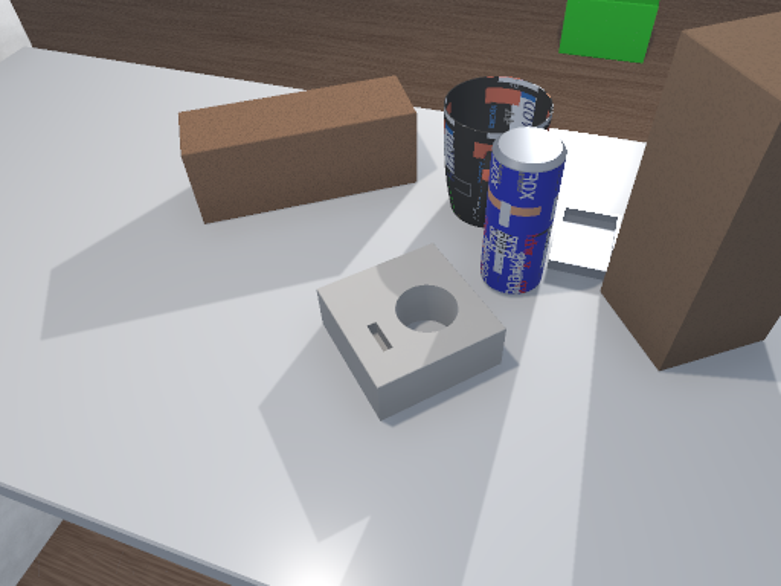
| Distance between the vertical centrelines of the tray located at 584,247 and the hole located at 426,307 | 18.2 centimeters |
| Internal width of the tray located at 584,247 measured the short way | 4.7 centimeters |
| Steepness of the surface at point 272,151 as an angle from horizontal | 90 deg |
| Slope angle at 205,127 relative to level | 0 deg |
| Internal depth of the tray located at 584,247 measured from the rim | 0.8 centimeters |
